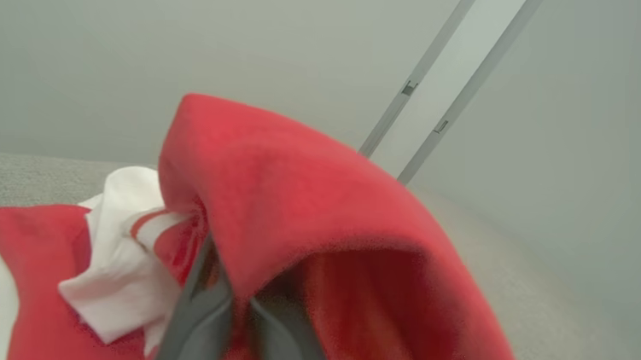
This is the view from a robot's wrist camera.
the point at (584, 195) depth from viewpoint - 0.963 m
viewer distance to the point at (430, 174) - 1.192 m
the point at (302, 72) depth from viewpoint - 0.854 m
